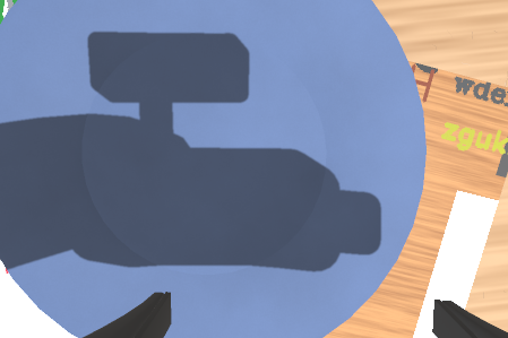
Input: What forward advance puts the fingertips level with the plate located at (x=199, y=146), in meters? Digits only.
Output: 0.070
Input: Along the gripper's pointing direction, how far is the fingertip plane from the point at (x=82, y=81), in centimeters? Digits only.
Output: 6.3
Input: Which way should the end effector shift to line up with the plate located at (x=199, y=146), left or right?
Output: left
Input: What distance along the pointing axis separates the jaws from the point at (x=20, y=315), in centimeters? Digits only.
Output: 7.0
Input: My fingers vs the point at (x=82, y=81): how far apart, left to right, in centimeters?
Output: left 11.1
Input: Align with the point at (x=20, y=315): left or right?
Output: left
